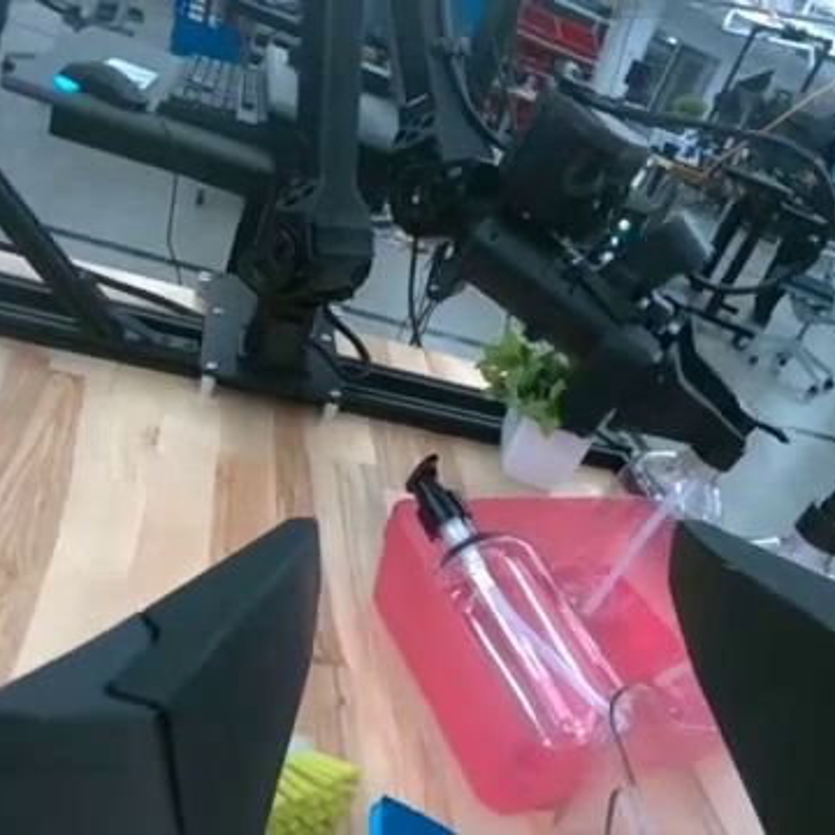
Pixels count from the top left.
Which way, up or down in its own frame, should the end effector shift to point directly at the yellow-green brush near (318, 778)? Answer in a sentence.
For pointing at the yellow-green brush near (318, 778), the required vertical shift in the tool frame is down.
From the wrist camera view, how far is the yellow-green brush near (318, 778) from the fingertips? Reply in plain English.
Straight-line range from the fingertips to the yellow-green brush near (318, 778): 282 mm.
